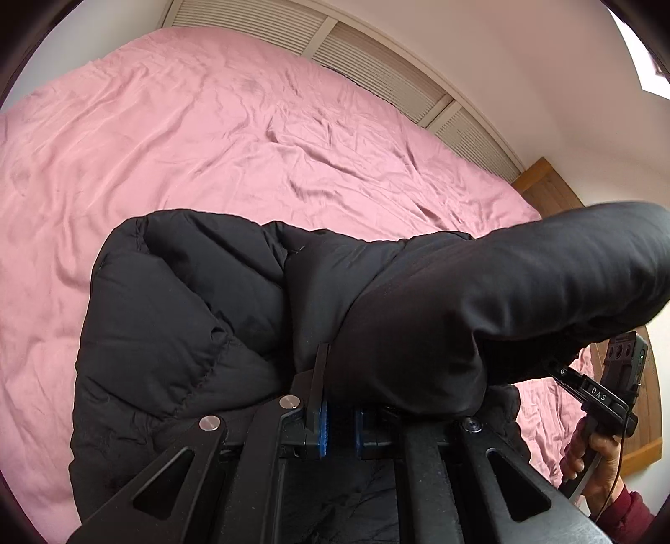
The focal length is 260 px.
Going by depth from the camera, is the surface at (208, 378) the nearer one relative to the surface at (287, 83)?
Yes
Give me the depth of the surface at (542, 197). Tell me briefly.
1.117 metres from the camera.
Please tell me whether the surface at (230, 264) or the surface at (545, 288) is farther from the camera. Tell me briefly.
The surface at (230, 264).
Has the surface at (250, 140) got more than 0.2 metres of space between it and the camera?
Yes
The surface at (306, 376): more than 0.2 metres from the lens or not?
No
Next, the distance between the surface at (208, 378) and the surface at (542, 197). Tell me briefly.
Roughly 1.735 metres in a straight line.
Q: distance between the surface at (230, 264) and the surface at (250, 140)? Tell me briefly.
Best guess: 0.250 metres.
